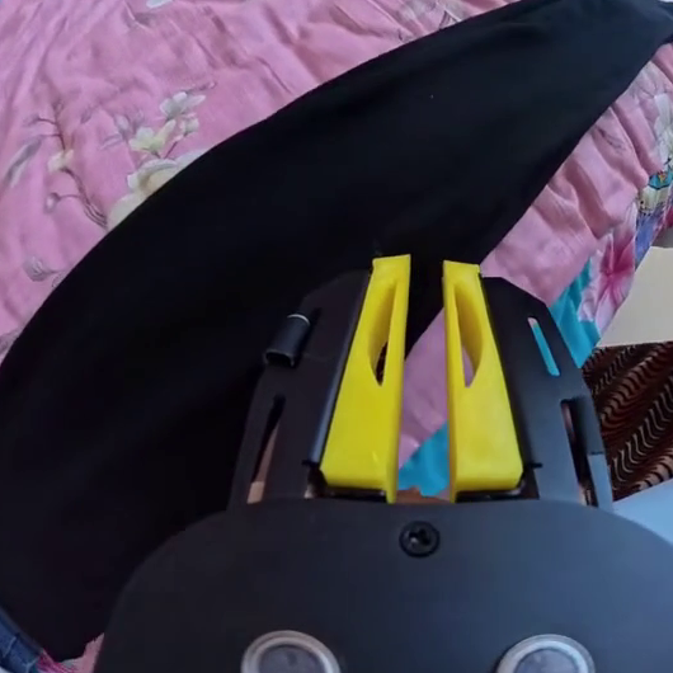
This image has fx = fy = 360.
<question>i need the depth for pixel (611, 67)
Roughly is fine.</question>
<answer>23cm.</answer>
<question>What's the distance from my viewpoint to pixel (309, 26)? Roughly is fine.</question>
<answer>28cm.</answer>
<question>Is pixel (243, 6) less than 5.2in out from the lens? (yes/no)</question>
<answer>No.</answer>
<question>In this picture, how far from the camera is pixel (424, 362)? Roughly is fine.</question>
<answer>26cm.</answer>
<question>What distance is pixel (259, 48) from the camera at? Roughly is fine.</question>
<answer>27cm.</answer>
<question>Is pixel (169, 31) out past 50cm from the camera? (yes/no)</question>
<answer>No.</answer>
